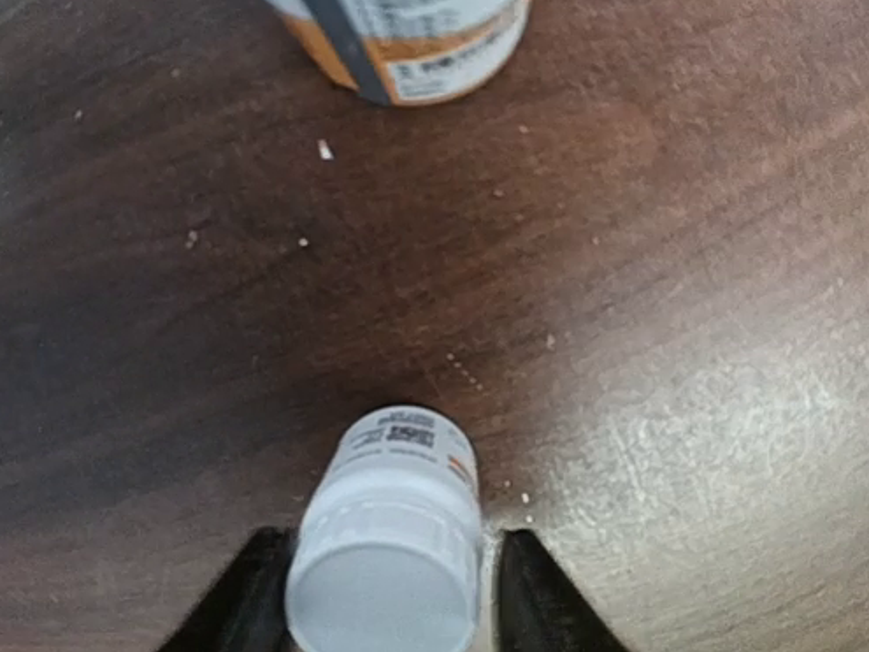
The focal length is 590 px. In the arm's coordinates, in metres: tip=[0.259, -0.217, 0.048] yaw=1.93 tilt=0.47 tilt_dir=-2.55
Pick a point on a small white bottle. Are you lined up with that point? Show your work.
Small white bottle: pixel (385, 542)
Where the gripper would land: (395, 558)
Offset right in the picture ≈ 0.000 m
Offset up in the picture ≈ 0.013 m
Picture right, in the arm's axes = (cos(yaw), sin(yaw)) = (cos(1.93), sin(1.93)) = (-0.352, 0.936)
Picture up, in the arm's axes = (-sin(yaw), cos(yaw)) = (-0.936, -0.352)
Move = offset right × picture right + offset up × picture up = 0.000 × (-0.352, 0.936) + 0.013 × (-0.936, -0.352) = (-0.012, -0.005) m
Target = tip + move = (0.259, -0.217) + (-0.012, -0.005) = (0.247, -0.222) m
Length of the move = √((-0.012)² + (-0.005)²) = 0.013 m
Lined up (within 0.02 m)? 0.013 < 0.02, so yes
